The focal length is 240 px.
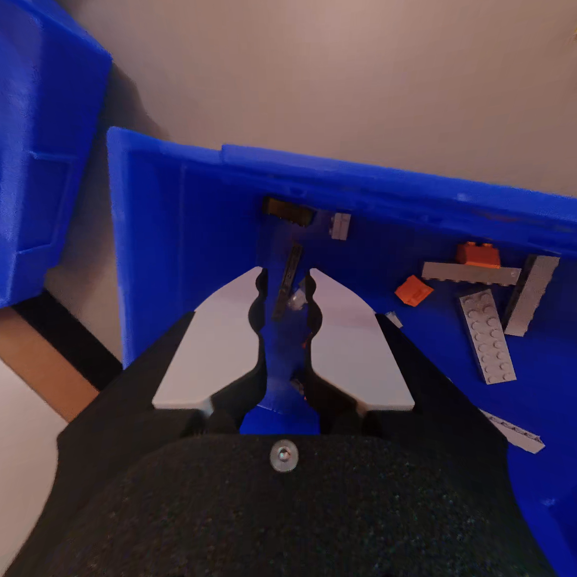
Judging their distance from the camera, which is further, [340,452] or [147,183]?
[147,183]

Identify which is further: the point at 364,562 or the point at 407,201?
the point at 407,201

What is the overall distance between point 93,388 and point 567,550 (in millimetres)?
391

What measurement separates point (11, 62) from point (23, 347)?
21.1 cm

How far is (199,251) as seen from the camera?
0.385 ft

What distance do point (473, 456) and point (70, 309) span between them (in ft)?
1.10

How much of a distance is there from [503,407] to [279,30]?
27.5 centimetres

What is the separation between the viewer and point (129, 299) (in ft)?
0.29

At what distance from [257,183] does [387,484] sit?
4.00 inches

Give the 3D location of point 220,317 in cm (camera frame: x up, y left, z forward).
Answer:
(-1.1, 2.5, 9.0)

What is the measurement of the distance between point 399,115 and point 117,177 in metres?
0.14

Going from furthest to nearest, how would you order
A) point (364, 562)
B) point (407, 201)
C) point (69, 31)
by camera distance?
point (69, 31), point (407, 201), point (364, 562)

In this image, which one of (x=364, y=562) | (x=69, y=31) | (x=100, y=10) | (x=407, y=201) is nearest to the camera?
(x=364, y=562)

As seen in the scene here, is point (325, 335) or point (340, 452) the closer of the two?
point (340, 452)

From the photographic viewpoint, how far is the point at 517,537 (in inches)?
1.69

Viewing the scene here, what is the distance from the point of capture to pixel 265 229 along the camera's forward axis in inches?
6.69

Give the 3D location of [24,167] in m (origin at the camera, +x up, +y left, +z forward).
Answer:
(0.067, 0.146, 0.134)

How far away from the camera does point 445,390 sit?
2.64 inches

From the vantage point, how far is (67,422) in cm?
20.5

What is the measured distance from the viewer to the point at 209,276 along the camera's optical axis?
13.2 centimetres

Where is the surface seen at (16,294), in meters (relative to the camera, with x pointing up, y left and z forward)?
(-0.004, 0.215, 0.192)

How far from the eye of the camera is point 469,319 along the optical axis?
0.485ft

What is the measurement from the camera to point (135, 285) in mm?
89
